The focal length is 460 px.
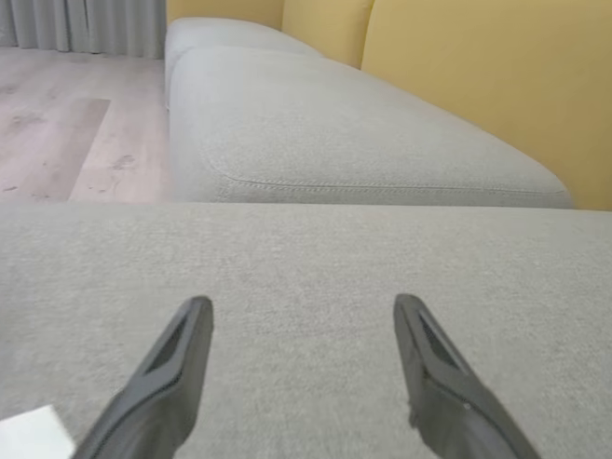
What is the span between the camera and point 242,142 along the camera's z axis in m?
0.593

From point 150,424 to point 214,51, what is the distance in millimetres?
1306

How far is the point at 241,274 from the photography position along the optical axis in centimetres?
25.0

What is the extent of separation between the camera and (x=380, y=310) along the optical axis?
0.759ft

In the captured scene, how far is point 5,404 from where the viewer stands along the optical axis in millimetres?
155

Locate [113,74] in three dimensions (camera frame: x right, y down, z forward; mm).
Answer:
(-1106, -884, 2678)

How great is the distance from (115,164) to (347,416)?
1449 mm

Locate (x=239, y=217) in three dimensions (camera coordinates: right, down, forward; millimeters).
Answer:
(-48, -8, 333)

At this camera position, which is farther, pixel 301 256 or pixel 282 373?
pixel 301 256

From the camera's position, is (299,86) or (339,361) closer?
(339,361)

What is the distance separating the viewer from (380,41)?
1.455 metres

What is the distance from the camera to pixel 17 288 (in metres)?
0.218

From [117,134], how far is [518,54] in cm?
139.0

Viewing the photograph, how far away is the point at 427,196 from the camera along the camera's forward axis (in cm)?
58.7

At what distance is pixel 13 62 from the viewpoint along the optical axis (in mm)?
2699

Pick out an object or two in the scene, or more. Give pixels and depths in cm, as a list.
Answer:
- yellow backrest (592, 60): 71.4 cm

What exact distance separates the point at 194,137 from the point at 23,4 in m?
3.269

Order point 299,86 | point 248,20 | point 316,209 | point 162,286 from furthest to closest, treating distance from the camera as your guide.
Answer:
point 248,20 > point 299,86 > point 316,209 > point 162,286
